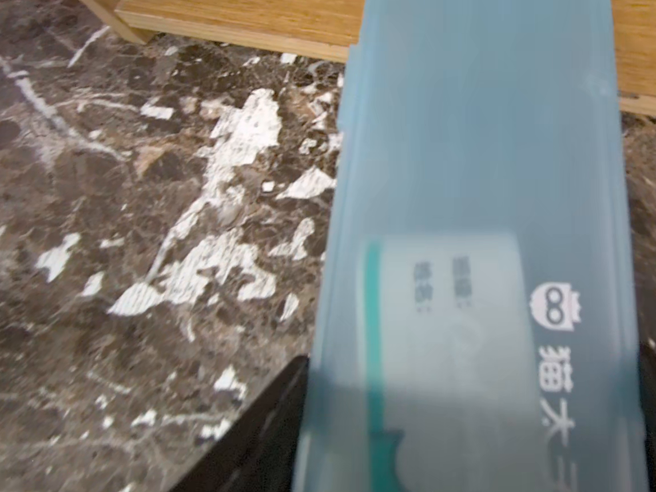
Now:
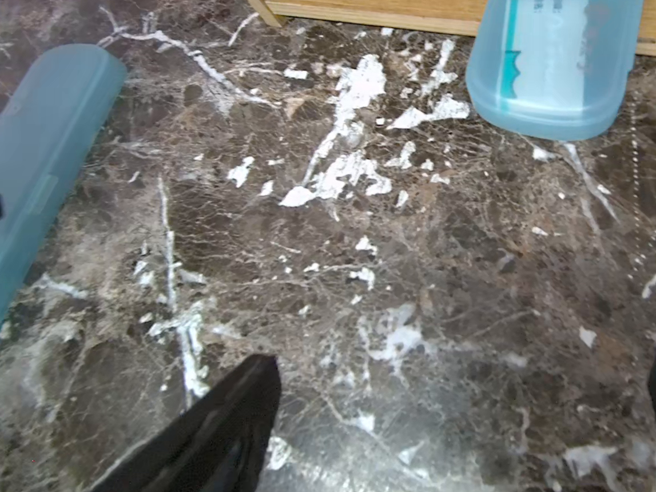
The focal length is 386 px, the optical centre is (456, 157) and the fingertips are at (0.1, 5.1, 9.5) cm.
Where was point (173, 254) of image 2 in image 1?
out of view
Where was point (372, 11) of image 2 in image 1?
[261, 31]
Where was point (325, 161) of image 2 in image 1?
[183, 243]
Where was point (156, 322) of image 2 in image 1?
out of view
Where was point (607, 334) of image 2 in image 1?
out of view
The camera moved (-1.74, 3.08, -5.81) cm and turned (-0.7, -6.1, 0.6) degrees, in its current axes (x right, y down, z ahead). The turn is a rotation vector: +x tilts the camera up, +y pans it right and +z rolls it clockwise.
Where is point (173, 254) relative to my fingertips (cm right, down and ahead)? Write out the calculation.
In image 1: out of view, so can't triangulate
Depth ≈ 22.6 cm
Right of the camera ≈ -16.7 cm
Down from the camera ≈ 5.3 cm
From the fingertips = (right, down, depth) − fingertips = (-16.7, 5.3, 22.6) − (0.1, 5.1, 9.5) = (-16.8, 0.2, 13.1) cm
Between the fingers? no
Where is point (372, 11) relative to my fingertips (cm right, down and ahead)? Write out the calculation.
In image 1: (261, 31)
Lens distortion: small
Without the rotation = (261, 31) rotated by (0.7, 6.1, -0.6) degrees = (308, 33)
Disparity in x = 308 − 372 = -64 px
Pixels from centre = 308 − 456 = -148 px
Depth = (focal length × move right − pixels from centre × move ahead) ÷ disparity = (386 × (-1.74) − (-148) × (-5.81)) ÷ (-64) = (-671.64 − 859.88) ÷ (-64) = -1531.52 ÷ (-64) = 23.9 cm
Right of the camera ≈ -5.2 cm
Down from the camera ≈ -8.4 cm
From the fingertips = (right, down, depth) − fingertips = (-5.2, -8.4, 23.9) − (0.1, 5.1, 9.5) = (-5.3, -13.5, 14.4) cm
Between the fingers? no
